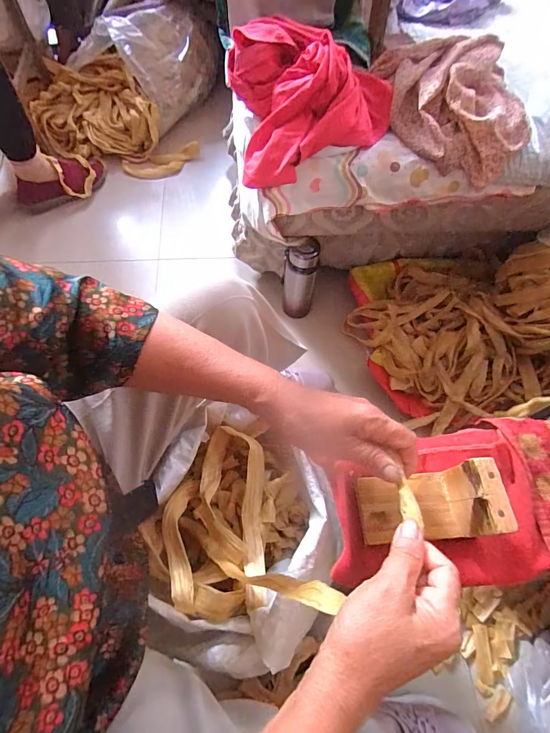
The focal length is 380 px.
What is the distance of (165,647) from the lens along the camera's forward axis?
1.387 ft

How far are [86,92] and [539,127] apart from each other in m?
1.250

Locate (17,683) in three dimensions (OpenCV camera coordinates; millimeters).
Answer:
(-132, 163, 195)

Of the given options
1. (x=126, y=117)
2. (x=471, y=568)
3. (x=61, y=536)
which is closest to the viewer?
(x=61, y=536)

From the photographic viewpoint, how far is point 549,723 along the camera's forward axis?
590mm

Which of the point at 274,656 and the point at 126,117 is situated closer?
the point at 274,656

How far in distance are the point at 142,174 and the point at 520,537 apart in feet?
4.239

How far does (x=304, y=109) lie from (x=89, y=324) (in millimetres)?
492

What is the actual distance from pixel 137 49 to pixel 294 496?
1.378 m

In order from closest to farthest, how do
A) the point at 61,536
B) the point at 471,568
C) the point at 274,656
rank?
the point at 61,536 < the point at 471,568 < the point at 274,656

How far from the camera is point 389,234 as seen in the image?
87.1 cm

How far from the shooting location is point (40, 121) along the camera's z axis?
1146mm

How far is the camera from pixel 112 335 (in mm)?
304

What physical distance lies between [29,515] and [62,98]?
1.415 meters

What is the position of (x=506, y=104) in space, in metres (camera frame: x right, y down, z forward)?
(0.374, -0.424, 0.614)

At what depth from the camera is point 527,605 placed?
705 millimetres

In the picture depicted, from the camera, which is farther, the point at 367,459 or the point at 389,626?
the point at 367,459

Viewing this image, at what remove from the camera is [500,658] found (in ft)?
2.223

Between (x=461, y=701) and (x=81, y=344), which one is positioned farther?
(x=461, y=701)

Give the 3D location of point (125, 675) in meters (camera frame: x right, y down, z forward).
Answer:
(-0.129, 0.265, 0.326)

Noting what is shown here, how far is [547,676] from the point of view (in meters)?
0.610

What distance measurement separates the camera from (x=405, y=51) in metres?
0.644

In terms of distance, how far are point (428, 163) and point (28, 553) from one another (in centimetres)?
73.0
